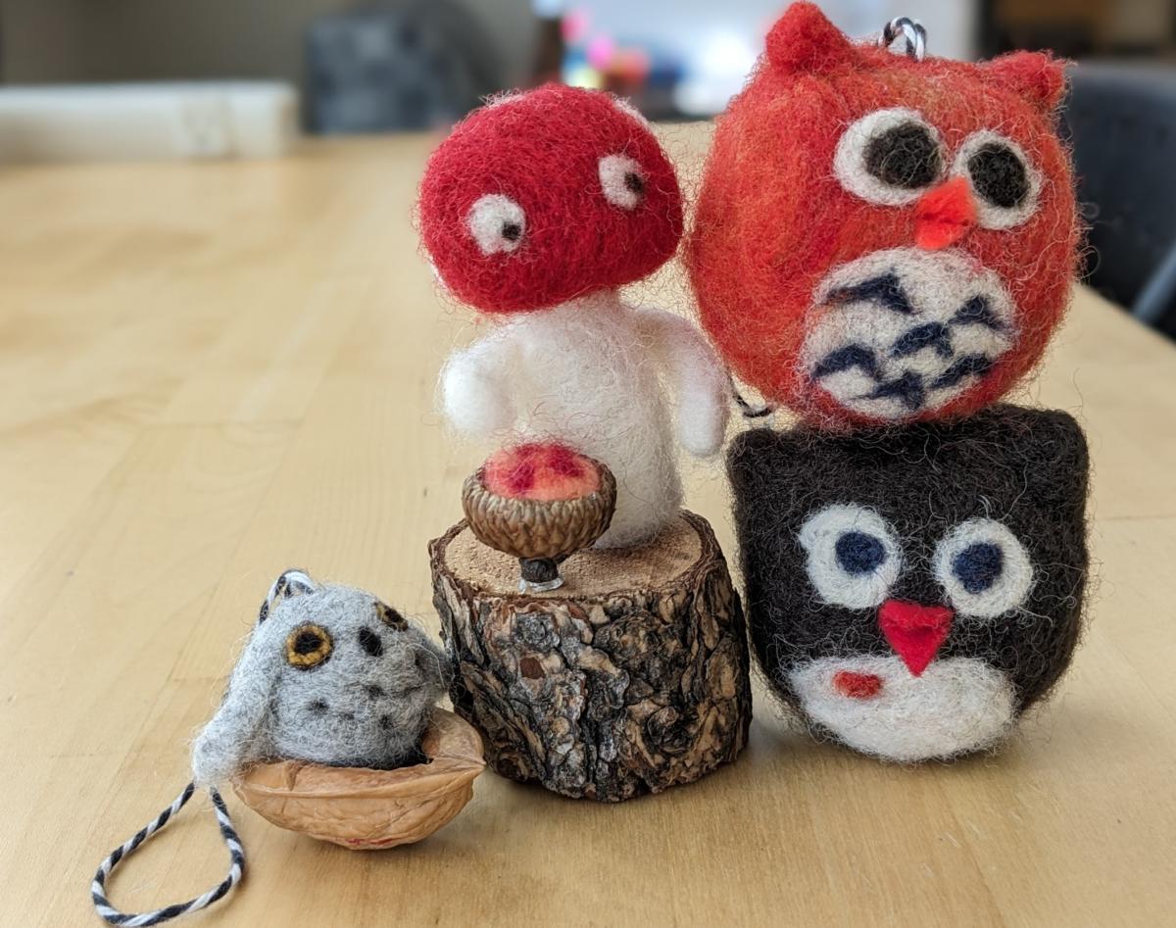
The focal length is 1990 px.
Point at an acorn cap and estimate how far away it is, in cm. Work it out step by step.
Position in the image: (539, 517)
Endpoints: (466, 520), (612, 516)
Apparent span = √((612 − 466)² + (520 − 516)²) = 146 px
Real span ≈ 2.4 cm
Distance from the camera = focal length × real span / apparent span = 1990 × 2.4 / 146 = 32.7 cm
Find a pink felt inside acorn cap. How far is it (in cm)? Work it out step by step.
Position in the image: (540, 473)
Endpoints: (482, 470), (599, 475)
Apparent span = √((599 − 482)² + (475 − 470)²) = 117 px
Real span ≈ 1.9 cm
Distance from the camera = focal length × real span / apparent span = 1990 × 1.9 / 117 = 32.3 cm
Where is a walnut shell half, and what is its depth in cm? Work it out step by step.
Position in the image: (371, 792)
Endpoints: (254, 810), (484, 765)
Apparent span = √((484 − 254)² + (810 − 765)²) = 234 px
Real span ≈ 3.9 cm
Distance from the camera = focal length × real span / apparent span = 1990 × 3.9 / 234 = 33.2 cm
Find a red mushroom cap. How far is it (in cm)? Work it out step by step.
Position in the image: (547, 200)
Endpoints: (422, 228), (674, 174)
Apparent span = √((674 − 422)² + (228 − 174)²) = 258 px
Real span ≈ 4.3 cm
Distance from the camera = focal length × real span / apparent span = 1990 × 4.3 / 258 = 33.2 cm
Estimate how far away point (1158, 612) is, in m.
0.426
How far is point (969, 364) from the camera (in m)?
0.331
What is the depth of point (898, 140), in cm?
32.2
